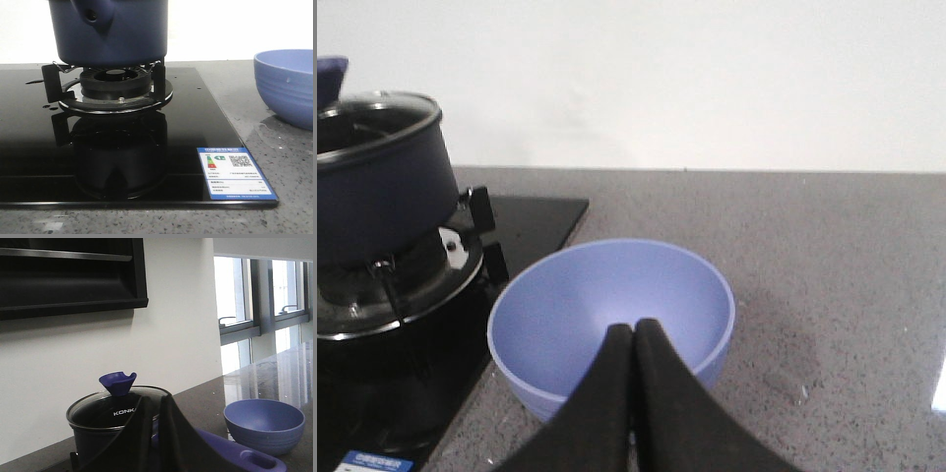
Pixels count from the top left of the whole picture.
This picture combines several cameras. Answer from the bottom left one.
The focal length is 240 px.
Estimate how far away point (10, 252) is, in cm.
45.3
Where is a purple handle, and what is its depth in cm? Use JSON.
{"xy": [239, 456], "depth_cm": 21.2}
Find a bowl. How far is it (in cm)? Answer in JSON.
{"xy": [264, 425], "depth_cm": 52.2}
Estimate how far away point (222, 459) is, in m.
0.066
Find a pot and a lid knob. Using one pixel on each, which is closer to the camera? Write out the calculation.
Pot: at (106, 431), depth ≈ 31.7 cm
Lid knob: at (118, 383), depth ≈ 38.0 cm
Comparison: 31.7 < 38.0
Closer: pot
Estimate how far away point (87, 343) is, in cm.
61.9
